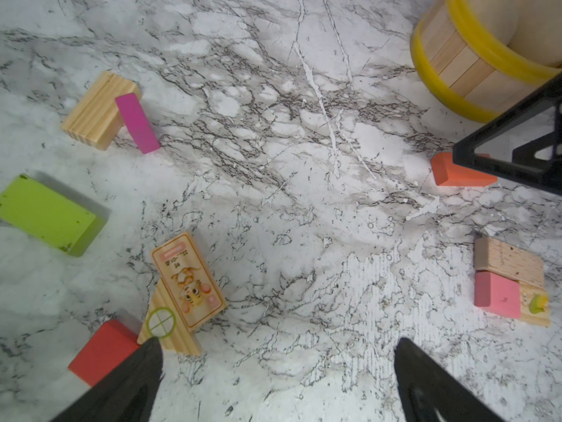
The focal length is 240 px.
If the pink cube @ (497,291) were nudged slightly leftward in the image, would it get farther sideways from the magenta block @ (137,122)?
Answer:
no
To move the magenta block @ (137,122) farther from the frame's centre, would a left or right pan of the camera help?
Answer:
right
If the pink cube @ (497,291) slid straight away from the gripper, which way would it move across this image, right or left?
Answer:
right
